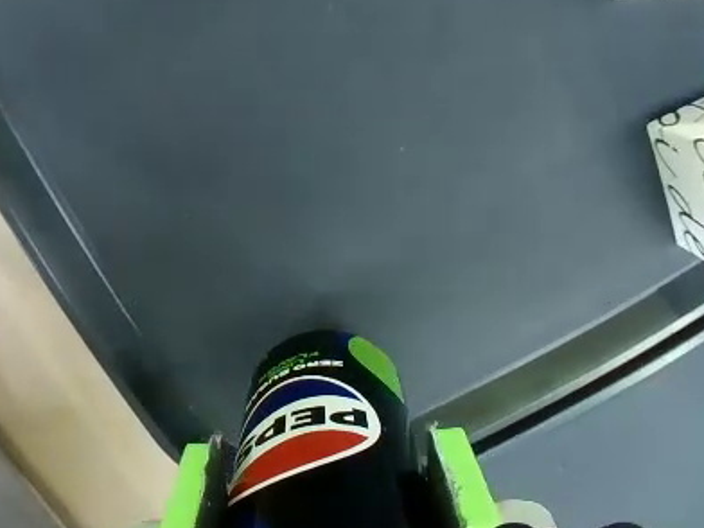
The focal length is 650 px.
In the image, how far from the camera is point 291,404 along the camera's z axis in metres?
0.17

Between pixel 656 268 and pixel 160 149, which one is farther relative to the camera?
pixel 656 268

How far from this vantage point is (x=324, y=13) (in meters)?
0.19

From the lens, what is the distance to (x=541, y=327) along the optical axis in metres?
0.24

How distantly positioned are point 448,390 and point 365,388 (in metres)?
0.07

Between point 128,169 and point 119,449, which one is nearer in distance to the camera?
point 128,169

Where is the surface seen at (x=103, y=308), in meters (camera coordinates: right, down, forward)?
(-0.086, 0.015, 0.213)

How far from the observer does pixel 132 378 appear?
0.717 feet

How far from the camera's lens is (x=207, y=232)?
210 millimetres

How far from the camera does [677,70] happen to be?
0.21 m

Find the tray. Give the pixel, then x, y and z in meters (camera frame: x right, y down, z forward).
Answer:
(333, 137), at (-0.006, -0.040, 0.205)

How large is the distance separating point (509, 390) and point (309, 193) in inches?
4.31

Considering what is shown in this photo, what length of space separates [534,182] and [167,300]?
0.433 ft

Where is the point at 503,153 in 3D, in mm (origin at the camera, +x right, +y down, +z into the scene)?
(51, -37, 213)

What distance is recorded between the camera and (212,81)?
0.19 m

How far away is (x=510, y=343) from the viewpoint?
23.8cm

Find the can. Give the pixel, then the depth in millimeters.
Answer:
(311, 433), 158 millimeters

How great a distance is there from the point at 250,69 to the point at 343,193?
0.05 metres

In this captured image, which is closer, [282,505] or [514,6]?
[282,505]
